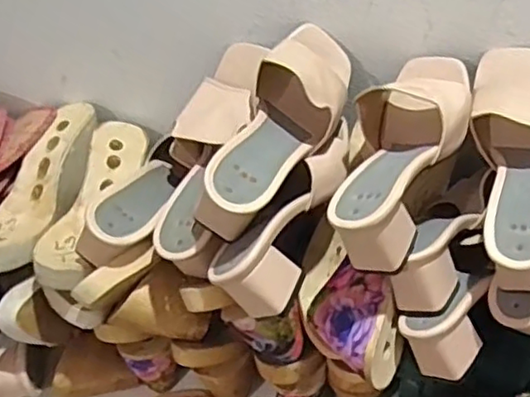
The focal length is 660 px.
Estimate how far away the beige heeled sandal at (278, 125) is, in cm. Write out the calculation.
Opposite edges: (329, 36), (223, 239)
Physical size: about 20.5 cm
Size in the image = sqrt((329 - 223)^2 + (239 - 36)^2) = 229 px
Depth = focal length * physical size / size in the image = 660 * 20.5 / 229 = 59.1 cm
